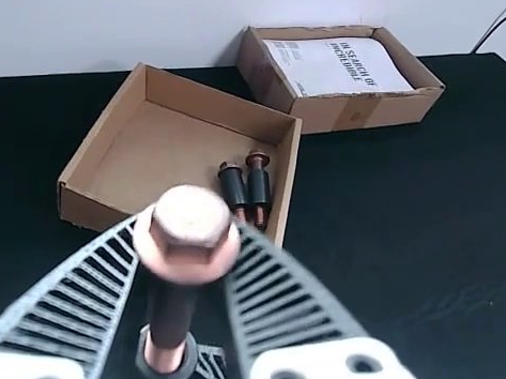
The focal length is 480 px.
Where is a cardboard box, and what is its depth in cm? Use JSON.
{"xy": [334, 111], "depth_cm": 48.0}
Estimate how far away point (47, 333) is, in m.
0.082
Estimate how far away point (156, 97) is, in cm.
44.5
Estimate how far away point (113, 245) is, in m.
0.103
